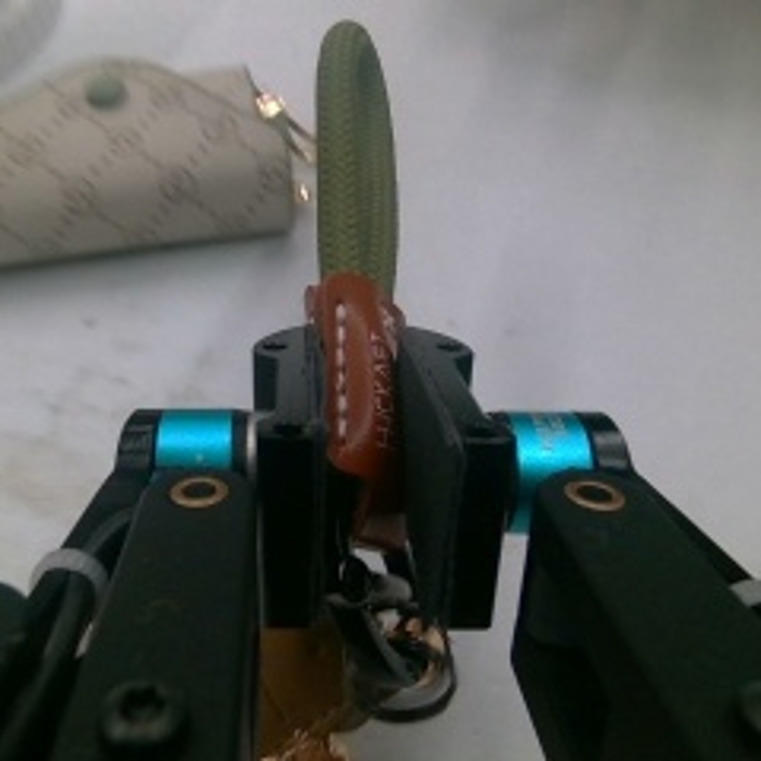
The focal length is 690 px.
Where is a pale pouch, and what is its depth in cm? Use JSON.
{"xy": [84, 163], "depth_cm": 17.1}
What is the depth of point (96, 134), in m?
0.174
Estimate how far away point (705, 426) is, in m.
0.152
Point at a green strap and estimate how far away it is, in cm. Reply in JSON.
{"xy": [353, 150], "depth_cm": 13.3}
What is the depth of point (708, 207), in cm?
19.2
